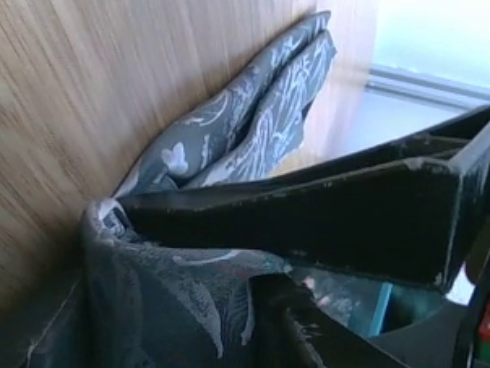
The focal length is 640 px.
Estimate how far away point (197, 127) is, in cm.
18.3
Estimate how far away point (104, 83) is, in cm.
13.4
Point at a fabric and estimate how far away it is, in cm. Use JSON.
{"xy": [172, 313], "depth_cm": 10.9}
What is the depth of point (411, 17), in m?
0.750
